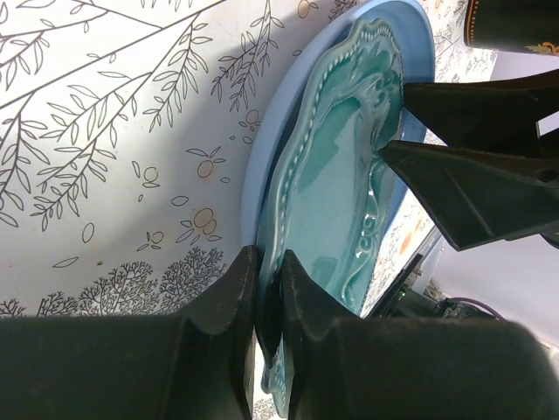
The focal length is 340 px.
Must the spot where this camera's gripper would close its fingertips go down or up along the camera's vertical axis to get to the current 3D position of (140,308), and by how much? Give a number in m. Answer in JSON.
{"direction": "down", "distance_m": 0.024}

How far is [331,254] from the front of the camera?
20.9 centimetres

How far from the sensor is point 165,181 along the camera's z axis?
5.36 inches

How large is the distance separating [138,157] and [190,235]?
4.8cm

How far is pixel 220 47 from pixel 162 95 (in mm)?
31

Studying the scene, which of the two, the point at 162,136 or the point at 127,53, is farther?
the point at 162,136

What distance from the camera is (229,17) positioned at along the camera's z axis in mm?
130

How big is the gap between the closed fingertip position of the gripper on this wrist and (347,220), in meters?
0.080

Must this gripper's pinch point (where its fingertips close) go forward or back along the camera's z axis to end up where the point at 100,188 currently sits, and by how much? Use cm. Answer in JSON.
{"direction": "back", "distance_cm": 3.3}

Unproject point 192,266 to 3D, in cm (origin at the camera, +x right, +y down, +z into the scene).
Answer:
(-3.9, 2.6, 16.7)

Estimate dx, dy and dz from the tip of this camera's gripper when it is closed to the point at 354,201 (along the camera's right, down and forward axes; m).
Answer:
(0.052, -0.025, 0.064)

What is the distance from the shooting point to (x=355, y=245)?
22.8 centimetres

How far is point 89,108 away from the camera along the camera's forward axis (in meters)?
0.104

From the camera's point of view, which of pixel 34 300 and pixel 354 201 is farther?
pixel 354 201

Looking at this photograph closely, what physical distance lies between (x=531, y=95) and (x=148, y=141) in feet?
0.741

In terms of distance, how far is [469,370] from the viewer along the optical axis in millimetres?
30

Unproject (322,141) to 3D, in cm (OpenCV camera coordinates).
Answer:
(2.5, -3.5, 16.9)

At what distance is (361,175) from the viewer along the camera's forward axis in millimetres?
211

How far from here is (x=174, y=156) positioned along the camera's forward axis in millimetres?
135

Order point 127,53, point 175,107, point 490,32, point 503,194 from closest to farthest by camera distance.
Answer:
1. point 127,53
2. point 175,107
3. point 503,194
4. point 490,32

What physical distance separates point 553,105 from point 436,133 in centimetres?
6.8

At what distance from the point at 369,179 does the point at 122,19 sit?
0.165 metres

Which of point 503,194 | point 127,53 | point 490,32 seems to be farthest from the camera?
point 490,32

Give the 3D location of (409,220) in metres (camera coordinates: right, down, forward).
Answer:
(0.185, 0.010, 0.463)

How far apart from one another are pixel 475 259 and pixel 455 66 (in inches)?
21.52

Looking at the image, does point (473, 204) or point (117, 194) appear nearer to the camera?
point (117, 194)

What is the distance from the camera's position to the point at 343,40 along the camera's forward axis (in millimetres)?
137
